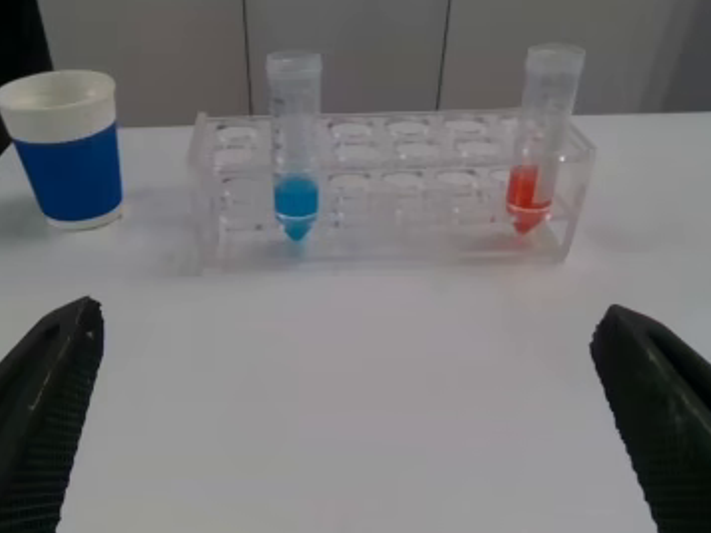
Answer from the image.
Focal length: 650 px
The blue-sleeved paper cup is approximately six centimetres in width.
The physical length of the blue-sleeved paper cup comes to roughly eleven centimetres.
